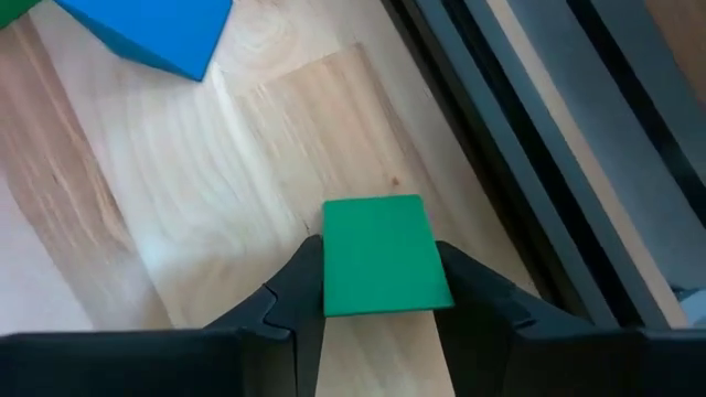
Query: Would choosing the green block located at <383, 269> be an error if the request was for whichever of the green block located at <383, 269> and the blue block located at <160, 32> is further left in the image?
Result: yes
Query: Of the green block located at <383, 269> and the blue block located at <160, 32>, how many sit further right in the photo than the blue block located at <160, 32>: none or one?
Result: one
